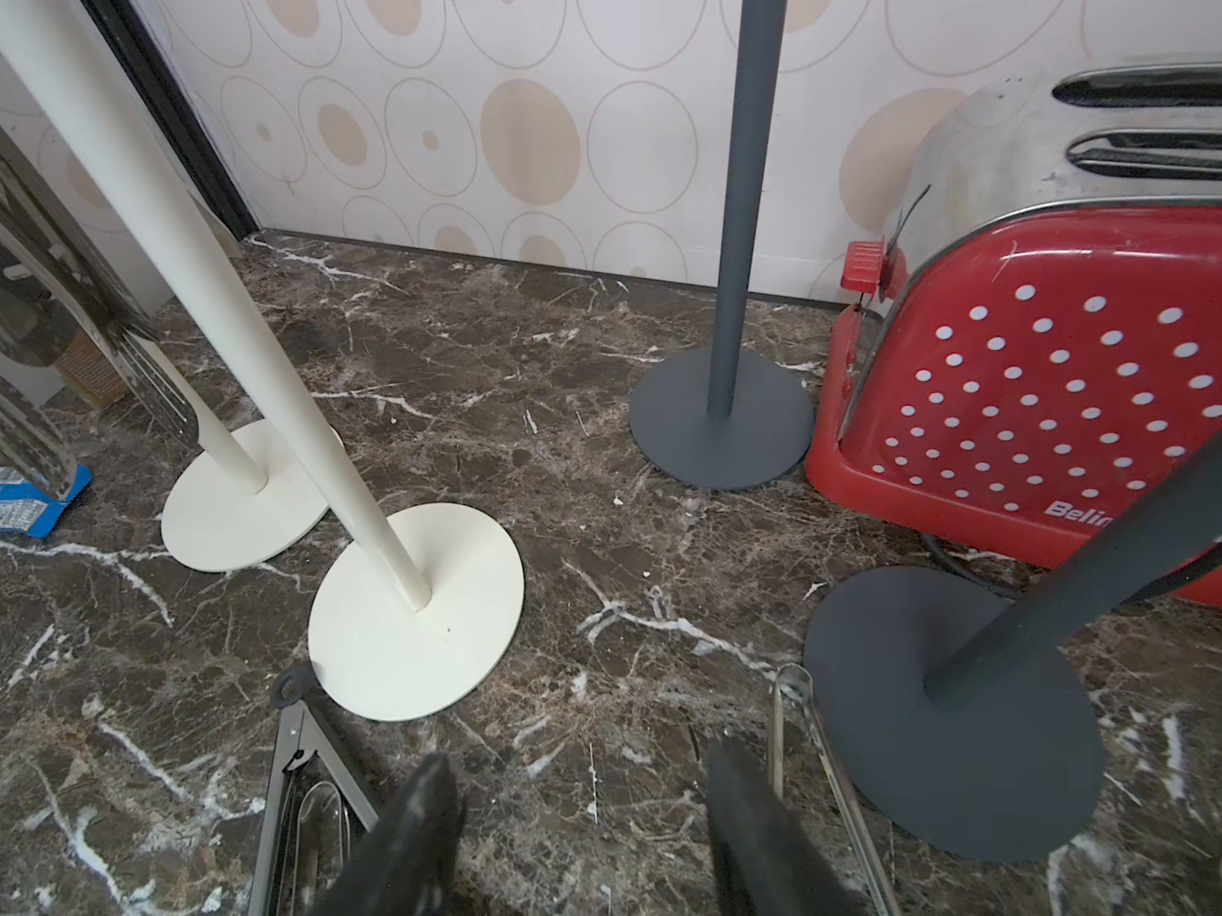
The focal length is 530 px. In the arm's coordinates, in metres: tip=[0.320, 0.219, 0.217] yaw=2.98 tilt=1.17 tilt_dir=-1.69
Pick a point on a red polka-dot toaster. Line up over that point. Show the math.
Red polka-dot toaster: at (1095, 286)
Spot straight below the gripper: (631, 889)
Error right in the picture ≈ 0.199 m
Error up in the picture ≈ 0.166 m
Picture right, in the arm's axes = (cos(yaw), sin(yaw)) = (cos(2.98), sin(2.98)) = (-0.987, 0.161)
Picture up, in the arm's axes = (-sin(yaw), cos(yaw)) = (-0.161, -0.987)
Move = error right · picture right + error up · picture up = 0.199 · (-0.987, 0.161) + 0.166 · (-0.161, -0.987) = (-0.223, -0.132) m
Goal = tip + move = (0.320, 0.219) + (-0.223, -0.132) = (0.097, 0.087) m
Length of the move = √((-0.223)² + (-0.132)²) = 0.259 m
Lined up before moving (within 0.02 m)? 0.259 ≥ 0.02, so no
